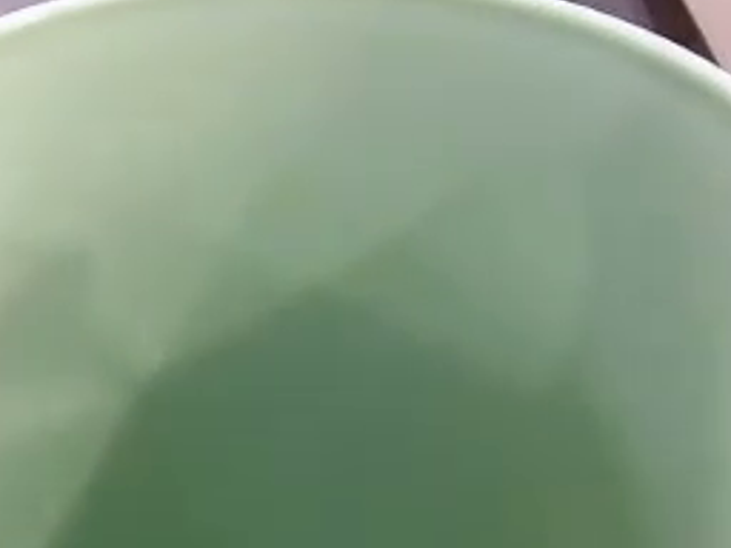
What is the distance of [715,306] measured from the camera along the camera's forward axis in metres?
0.100

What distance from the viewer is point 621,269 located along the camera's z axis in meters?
0.113

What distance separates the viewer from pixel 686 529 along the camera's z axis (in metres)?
0.104

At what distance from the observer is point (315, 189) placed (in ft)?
0.420

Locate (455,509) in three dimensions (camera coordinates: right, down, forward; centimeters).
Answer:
(1.3, 3.2, 14.1)

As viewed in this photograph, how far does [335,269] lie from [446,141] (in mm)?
22

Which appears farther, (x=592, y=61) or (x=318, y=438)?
(x=318, y=438)

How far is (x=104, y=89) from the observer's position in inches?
4.59

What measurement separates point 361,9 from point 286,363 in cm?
4.8

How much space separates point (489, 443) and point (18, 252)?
2.53 inches

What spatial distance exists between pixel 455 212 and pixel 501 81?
0.057ft

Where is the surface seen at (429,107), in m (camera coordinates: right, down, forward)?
(0.008, -0.020, 0.121)

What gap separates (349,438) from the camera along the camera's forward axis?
0.142m

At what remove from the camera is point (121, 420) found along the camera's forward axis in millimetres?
133

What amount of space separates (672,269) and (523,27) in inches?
1.23

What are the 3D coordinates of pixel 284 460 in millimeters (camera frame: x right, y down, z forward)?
(-11, 26, 145)

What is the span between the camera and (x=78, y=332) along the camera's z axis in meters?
0.124

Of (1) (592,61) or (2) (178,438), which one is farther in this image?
(2) (178,438)

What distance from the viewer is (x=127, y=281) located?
0.415ft

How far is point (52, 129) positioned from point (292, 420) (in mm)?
53
